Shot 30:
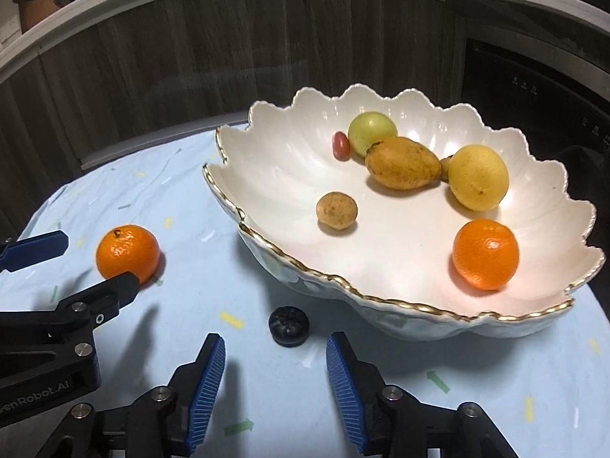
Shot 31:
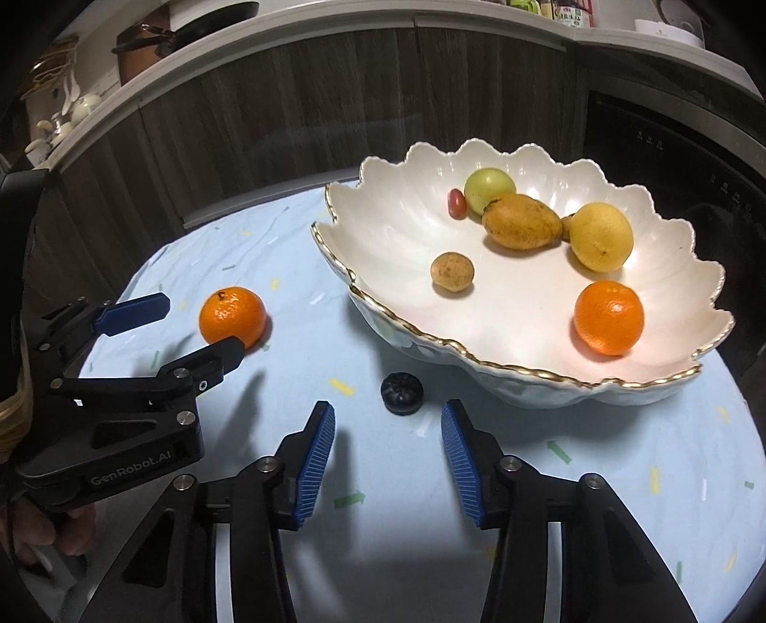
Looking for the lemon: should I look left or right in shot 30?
right
